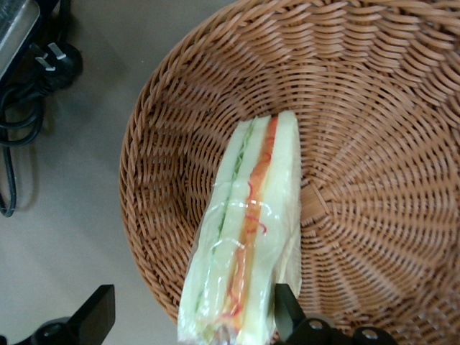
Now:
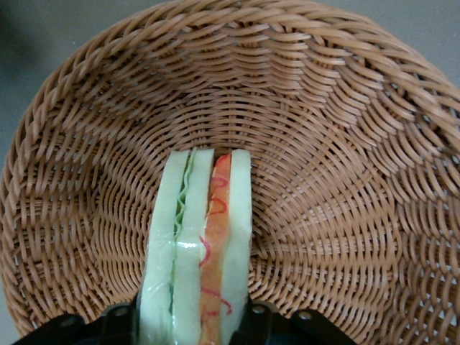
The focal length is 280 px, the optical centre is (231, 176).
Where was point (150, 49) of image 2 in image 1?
[215, 48]
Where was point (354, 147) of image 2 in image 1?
[401, 88]
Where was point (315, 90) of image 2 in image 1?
[356, 47]
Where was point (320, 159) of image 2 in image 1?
[372, 105]
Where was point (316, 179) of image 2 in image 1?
[372, 123]
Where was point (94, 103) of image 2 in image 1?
[176, 102]
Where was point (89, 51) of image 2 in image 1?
[170, 61]
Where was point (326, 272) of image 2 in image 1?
[396, 201]
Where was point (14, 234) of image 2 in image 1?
[135, 218]
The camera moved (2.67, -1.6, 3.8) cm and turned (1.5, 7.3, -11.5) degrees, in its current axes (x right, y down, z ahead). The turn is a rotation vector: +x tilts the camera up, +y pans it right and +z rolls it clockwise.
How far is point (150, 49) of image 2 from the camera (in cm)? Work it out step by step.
In image 1: (215, 48)
Lens distortion: small
With the camera's turn undone = (215, 48) rotated by (-1.5, -7.3, 11.5) degrees = (205, 51)
Shift in x = 205 - 150 = 55 px
Pixels from centre = 205 - 231 = -26 px
Depth = (focal length · move right - pixels from centre · move ahead) / shift = (280 · 2.67 - (-26) · 3.8) / 55 = (747.6 - (-98.8)) / 55 = 846.4 / 55 = 15.4 cm
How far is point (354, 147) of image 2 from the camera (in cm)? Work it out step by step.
In image 1: (401, 88)
Lens distortion: small
With the camera's turn undone = (401, 88) rotated by (-1.5, -7.3, 11.5) degrees = (367, 131)
Shift in y = 131 - 147 = -16 px
Pixels from centre = 131 - 176 = -45 px
Depth = (focal length · move down - pixels from centre · move ahead) / shift = (280 · (-1.6) - (-45) · 3.8) / (-16) = (-448 - (-171)) / (-16) = -277 / (-16) = 17.3 cm
